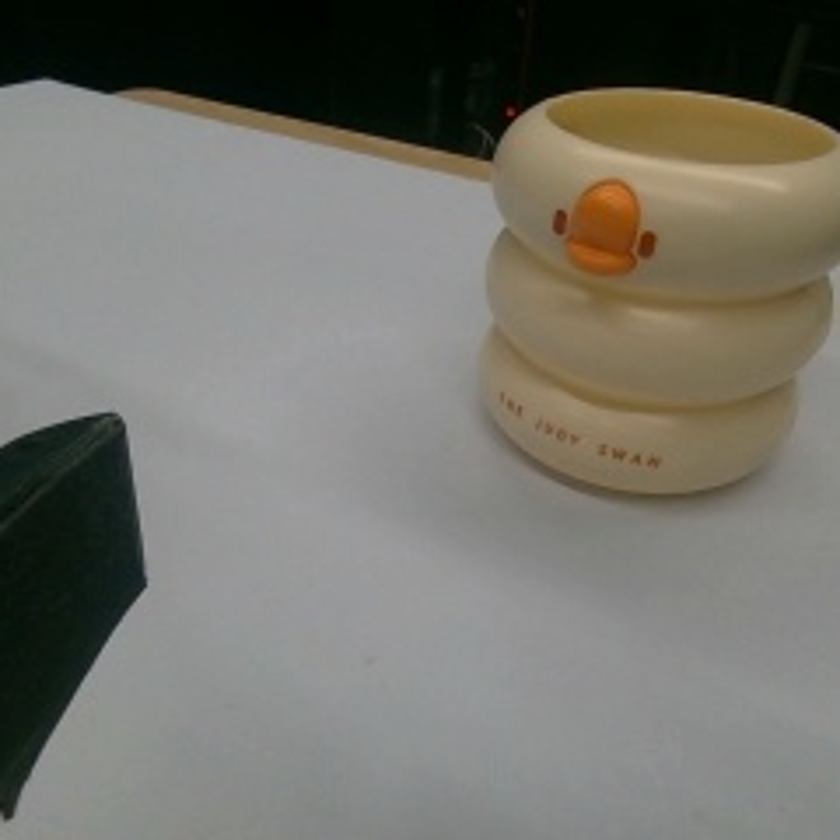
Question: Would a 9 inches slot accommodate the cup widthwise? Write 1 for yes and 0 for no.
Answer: 1

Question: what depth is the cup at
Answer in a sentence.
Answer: The camera is separated from the cup by 7.4 inches.

